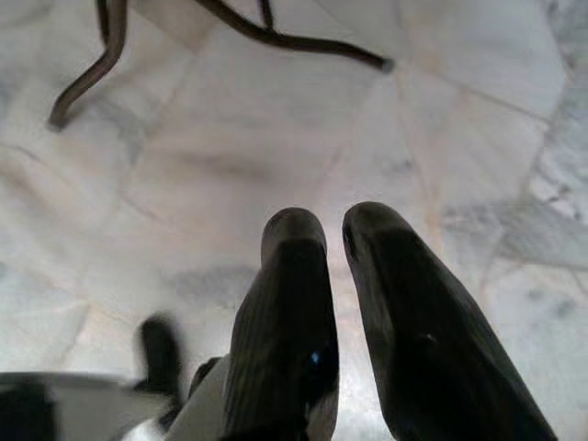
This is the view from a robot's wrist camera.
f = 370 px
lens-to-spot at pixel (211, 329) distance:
64.0 centimeters
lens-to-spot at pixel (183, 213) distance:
66.6 centimeters
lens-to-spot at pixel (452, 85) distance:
67.9 centimeters
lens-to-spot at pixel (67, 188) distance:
68.5 centimeters
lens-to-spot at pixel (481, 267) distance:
63.8 centimeters
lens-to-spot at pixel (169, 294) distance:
65.0 centimeters
